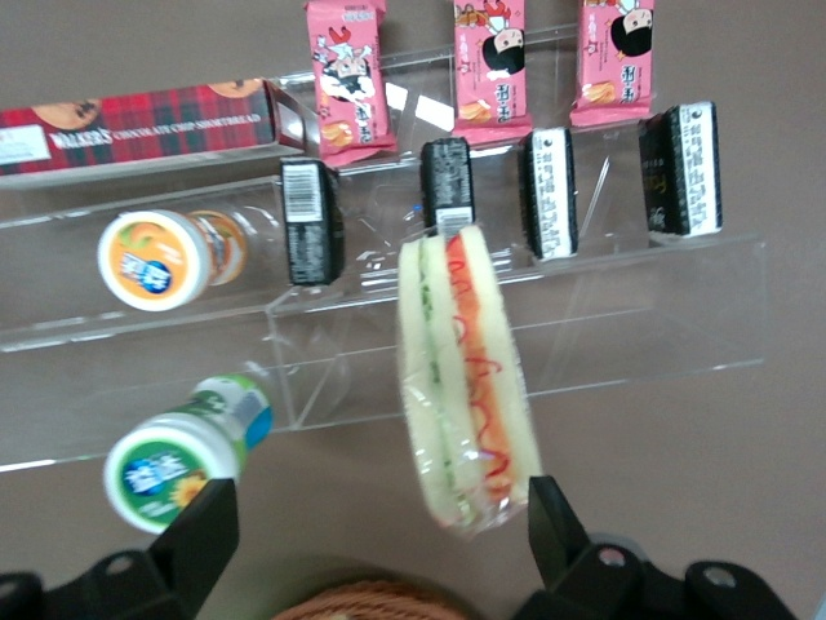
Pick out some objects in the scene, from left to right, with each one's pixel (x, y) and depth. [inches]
1. clear acrylic display stand: [79, 368], 12.1 in
2. green white plastic bottle: [152, 473], 8.9 in
3. orange white plastic bottle: [158, 260], 10.5 in
4. red plaid cookie box: [238, 114], 12.2 in
5. black snack package: [314, 221], 11.4 in
6. pink snack bag: [350, 93], 13.8 in
7. black snack package: [448, 206], 11.3 in
8. wrapped sandwich: [474, 446], 8.3 in
9. pink snack bag: [491, 89], 13.7 in
10. black snack package: [547, 180], 11.2 in
11. pink snack bag: [616, 57], 13.5 in
12. black snack package: [679, 158], 11.1 in

